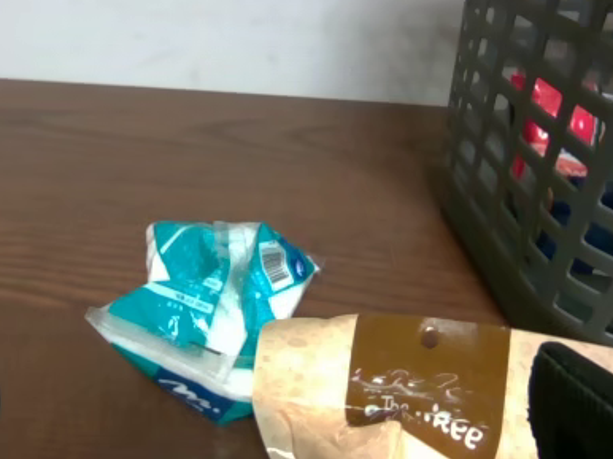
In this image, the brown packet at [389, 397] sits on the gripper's right.
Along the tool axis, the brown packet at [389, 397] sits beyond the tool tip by 3.7 inches.
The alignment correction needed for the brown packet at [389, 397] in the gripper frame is 2.6 inches right and 4.2 inches down.
